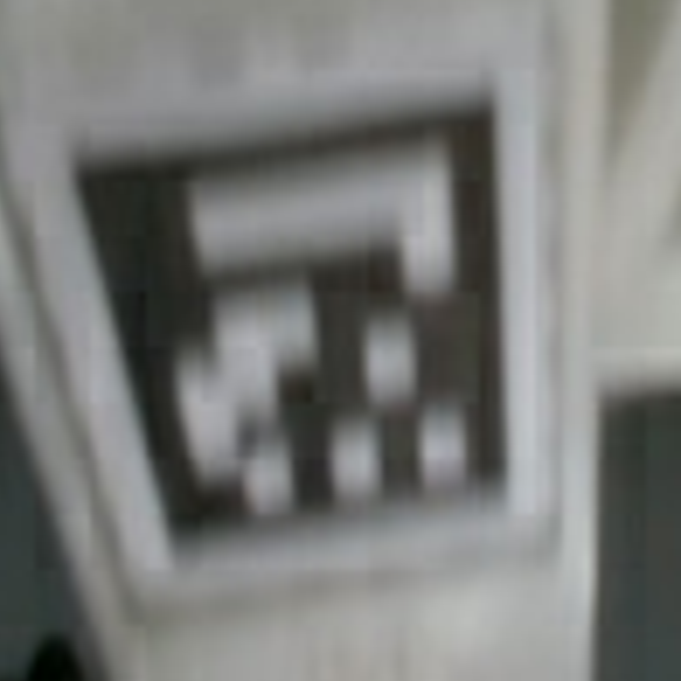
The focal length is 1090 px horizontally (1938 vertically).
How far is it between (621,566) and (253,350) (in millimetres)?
74

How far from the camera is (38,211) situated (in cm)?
5.4

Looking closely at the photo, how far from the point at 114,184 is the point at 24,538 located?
73mm

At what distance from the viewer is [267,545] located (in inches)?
2.61

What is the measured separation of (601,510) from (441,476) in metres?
0.059

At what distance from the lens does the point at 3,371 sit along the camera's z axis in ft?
0.360

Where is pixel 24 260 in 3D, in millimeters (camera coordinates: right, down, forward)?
(-15, -2, 56)

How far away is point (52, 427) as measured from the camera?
61 mm

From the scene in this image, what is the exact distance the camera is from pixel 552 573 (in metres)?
0.068

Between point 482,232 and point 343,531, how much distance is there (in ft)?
0.052

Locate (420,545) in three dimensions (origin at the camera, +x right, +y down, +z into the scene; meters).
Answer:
(0.005, 0.007, 0.067)

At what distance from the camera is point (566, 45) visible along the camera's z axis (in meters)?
0.049

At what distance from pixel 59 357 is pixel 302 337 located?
1.2 cm

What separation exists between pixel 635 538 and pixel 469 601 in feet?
0.186

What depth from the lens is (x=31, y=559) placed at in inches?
4.85

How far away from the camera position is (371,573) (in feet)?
0.223

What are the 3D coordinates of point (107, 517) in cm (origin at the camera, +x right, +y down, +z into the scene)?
(-1.3, 0.5, 6.5)

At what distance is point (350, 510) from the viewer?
65 millimetres
